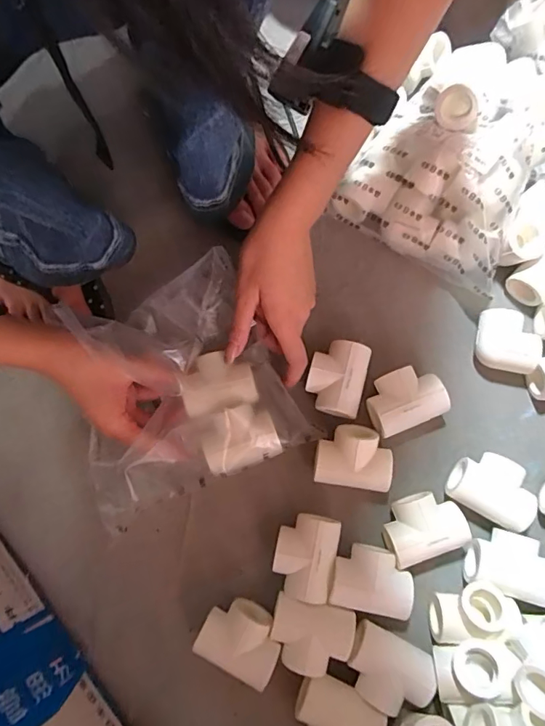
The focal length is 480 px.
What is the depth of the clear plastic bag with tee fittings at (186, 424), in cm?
40.4
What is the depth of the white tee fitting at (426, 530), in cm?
39.8
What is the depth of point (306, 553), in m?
0.376
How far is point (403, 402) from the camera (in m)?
0.398
